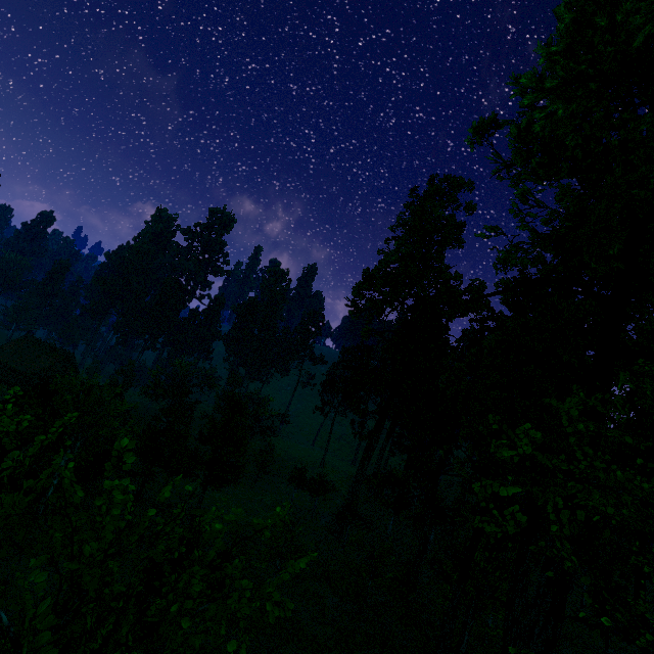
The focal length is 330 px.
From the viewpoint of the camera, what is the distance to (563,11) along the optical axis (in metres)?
7.00

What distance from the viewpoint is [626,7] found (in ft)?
20.9

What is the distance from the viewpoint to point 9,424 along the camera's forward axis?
14.8 feet

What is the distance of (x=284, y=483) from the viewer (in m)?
52.3

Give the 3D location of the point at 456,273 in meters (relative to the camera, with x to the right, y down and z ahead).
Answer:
(17.00, -7.05, 43.00)

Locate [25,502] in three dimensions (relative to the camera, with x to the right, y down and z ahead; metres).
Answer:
(-3.06, 1.77, 3.31)

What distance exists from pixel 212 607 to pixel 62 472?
2640 millimetres

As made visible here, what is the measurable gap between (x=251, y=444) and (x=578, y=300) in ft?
189

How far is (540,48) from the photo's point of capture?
26.1 ft

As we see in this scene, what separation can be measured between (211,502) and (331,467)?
29269mm

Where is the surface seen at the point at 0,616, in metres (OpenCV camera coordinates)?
(-2.44, 2.16, 2.44)

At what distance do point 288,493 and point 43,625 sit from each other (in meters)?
50.9

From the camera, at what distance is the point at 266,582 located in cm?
484

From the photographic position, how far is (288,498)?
44.5m

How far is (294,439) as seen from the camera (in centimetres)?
7306

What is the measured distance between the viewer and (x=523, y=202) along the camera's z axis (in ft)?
37.9

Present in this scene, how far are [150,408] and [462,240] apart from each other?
69566 mm
